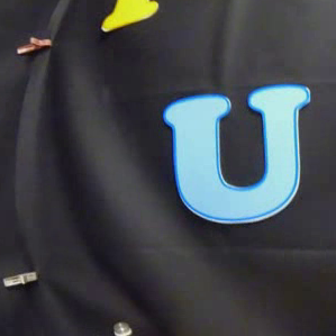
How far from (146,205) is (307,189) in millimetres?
373

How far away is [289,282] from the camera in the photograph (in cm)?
70.7

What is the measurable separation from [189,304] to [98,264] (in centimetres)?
26.5

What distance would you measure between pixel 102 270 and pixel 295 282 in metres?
0.485

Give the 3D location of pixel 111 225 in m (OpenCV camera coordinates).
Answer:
(-0.142, 0.143, 0.883)

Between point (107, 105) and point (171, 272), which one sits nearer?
point (171, 272)

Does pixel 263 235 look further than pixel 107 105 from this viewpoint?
No

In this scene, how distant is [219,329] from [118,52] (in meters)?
0.844

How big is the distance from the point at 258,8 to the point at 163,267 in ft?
2.306

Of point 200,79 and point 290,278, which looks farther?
point 200,79

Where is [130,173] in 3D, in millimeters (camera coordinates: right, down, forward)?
(-92, 12, 902)

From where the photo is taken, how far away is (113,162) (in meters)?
0.920

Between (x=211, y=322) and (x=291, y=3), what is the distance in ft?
2.790

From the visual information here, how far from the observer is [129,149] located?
3.030 feet

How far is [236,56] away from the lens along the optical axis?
0.808 m

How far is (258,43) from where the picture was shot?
2.584 ft

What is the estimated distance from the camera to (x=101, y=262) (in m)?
0.901

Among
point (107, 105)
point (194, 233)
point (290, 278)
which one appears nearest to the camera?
point (290, 278)

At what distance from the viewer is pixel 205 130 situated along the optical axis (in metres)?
0.825

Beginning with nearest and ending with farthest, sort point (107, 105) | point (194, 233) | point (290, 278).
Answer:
point (290, 278), point (194, 233), point (107, 105)

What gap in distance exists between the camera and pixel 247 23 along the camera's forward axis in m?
0.806

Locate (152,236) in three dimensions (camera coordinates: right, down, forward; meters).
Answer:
(-0.040, 0.170, 0.841)

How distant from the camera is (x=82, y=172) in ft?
3.140
